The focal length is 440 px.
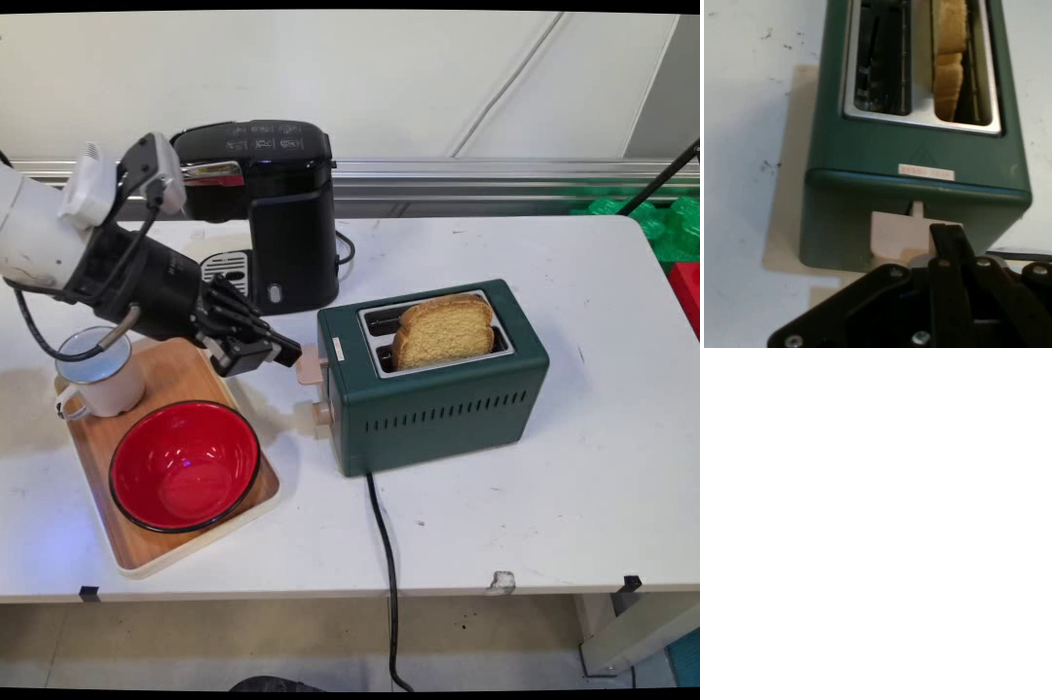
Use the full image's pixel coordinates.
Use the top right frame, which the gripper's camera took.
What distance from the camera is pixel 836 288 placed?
35.4 cm

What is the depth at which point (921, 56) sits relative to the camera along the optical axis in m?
0.28

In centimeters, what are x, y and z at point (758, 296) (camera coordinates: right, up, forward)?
(-9.3, -9.5, 34.1)

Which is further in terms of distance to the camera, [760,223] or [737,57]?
[737,57]

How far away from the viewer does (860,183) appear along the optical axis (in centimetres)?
23.1

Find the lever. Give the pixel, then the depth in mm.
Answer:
[900, 235], 229 mm

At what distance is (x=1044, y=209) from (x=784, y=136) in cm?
25.9

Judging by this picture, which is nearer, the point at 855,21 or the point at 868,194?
the point at 868,194

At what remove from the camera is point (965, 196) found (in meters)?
0.24

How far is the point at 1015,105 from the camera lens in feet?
0.90

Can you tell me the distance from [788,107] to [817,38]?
0.338ft

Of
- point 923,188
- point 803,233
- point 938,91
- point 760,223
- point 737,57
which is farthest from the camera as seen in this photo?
point 737,57

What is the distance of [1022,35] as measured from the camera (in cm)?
54.6

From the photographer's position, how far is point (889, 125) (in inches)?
9.76

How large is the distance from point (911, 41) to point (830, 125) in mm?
87

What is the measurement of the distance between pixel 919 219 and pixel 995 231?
0.06m

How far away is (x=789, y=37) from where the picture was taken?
0.49 m

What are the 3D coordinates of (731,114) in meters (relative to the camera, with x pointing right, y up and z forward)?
(-0.142, 0.058, 0.424)
